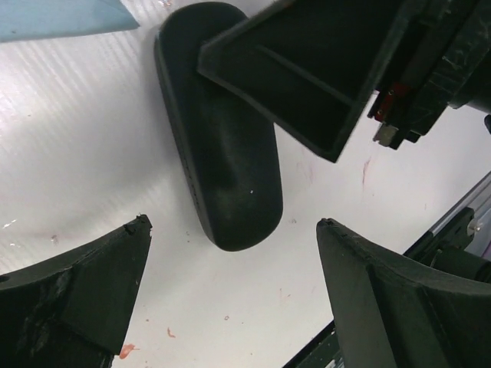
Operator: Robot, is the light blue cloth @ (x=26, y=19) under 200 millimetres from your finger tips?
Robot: Yes.
